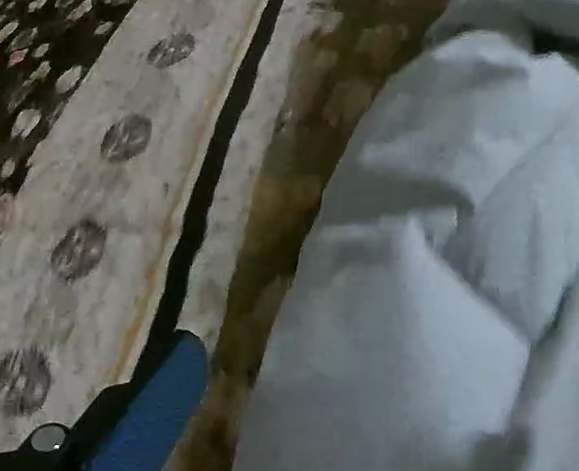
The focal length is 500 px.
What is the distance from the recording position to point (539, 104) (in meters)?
0.178

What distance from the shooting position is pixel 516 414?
0.131 m

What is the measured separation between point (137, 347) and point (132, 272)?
0.046 meters

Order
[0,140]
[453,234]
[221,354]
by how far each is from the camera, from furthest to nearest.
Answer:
[0,140]
[221,354]
[453,234]

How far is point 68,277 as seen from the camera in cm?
29.4

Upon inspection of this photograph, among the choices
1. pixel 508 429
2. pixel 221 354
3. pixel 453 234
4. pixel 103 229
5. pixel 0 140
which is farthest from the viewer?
pixel 0 140

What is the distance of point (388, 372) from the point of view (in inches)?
5.73

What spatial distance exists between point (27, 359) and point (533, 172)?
0.963 ft

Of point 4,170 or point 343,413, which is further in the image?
point 4,170

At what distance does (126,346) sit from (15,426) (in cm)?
9.7

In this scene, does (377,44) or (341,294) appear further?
(377,44)

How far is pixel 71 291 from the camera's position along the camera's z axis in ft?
0.946

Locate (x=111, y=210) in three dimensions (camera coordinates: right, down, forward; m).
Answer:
(-0.116, -0.014, 0.310)

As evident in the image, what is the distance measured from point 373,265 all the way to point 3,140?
14.41 inches

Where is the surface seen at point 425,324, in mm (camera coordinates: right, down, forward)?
(41, 28, 150)

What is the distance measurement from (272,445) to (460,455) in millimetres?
58

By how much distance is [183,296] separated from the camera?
0.269 meters

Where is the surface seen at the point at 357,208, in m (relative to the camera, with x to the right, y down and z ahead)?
(0.026, -0.010, 0.189)

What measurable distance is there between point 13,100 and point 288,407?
0.403 meters

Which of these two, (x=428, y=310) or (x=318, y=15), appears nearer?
(x=428, y=310)

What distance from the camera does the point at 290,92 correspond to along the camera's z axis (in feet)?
1.055

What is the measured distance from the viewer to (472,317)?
5.89 inches

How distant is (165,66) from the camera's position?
1.207ft
